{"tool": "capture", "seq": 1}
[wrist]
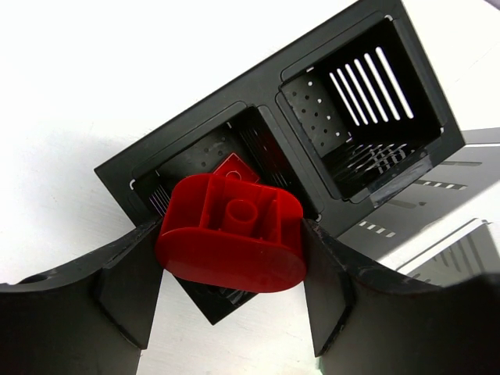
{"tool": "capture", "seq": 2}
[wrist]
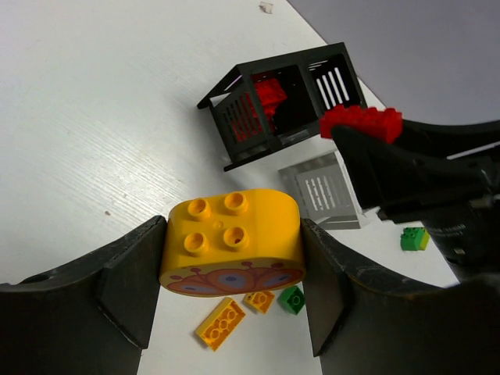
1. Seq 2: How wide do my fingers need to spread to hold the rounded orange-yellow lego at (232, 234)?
I'd estimate 2.2 in.
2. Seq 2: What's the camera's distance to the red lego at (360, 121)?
The red lego at (360, 121) sits about 10.5 in away.
